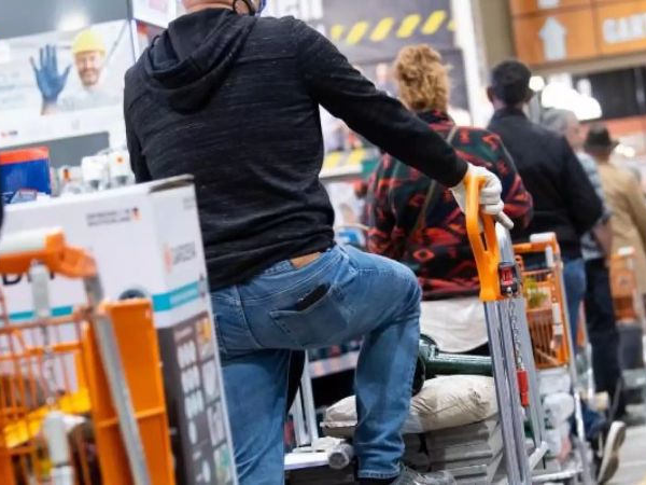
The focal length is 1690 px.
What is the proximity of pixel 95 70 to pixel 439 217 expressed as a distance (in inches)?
58.0

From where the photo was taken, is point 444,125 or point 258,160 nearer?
point 258,160

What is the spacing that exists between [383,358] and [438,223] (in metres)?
2.09

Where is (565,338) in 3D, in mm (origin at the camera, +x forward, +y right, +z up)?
(7186, 1038, -412)

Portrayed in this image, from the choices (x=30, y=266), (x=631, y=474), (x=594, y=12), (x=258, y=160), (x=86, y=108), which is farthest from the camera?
(x=594, y=12)

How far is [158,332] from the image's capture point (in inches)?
132

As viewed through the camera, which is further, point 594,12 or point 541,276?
point 594,12

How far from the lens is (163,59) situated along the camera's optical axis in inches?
178

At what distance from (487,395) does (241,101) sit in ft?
5.70

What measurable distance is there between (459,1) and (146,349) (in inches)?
382

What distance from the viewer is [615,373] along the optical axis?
35.4 feet

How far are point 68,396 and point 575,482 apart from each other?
4.07 m

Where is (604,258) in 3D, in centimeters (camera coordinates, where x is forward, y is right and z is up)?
(1060, 178, -10)

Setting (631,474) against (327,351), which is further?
(631,474)

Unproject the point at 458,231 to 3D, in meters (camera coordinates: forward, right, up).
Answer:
(6.71, 0.54, 0.05)

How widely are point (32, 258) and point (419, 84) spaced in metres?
4.19

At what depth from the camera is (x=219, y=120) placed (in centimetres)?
433

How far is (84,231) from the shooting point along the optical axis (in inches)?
134

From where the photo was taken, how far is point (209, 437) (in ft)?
11.4

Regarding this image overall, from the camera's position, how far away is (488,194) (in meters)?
5.11

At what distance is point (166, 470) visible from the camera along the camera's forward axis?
327cm

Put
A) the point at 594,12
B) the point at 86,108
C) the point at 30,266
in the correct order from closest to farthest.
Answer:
the point at 30,266, the point at 86,108, the point at 594,12

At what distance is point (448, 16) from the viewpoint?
476 inches
